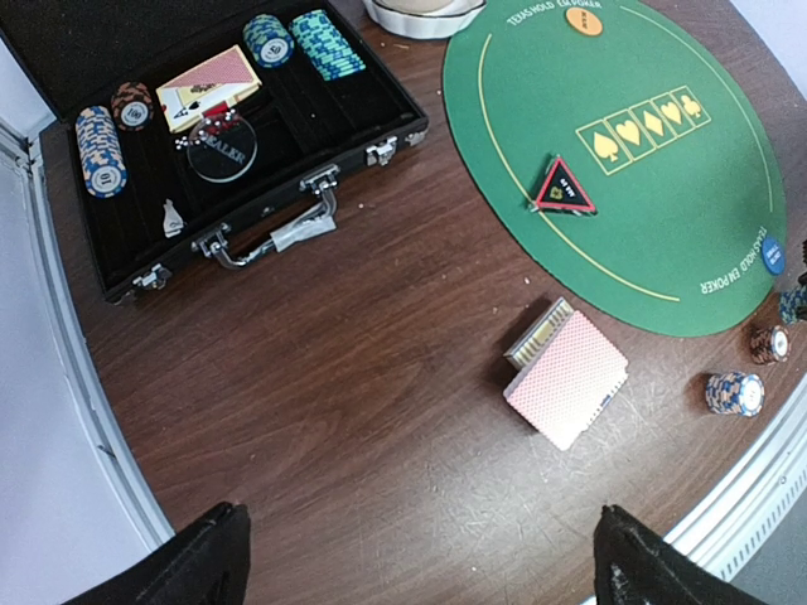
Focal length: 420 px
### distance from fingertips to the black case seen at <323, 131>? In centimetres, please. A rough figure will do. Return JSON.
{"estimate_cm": 32}

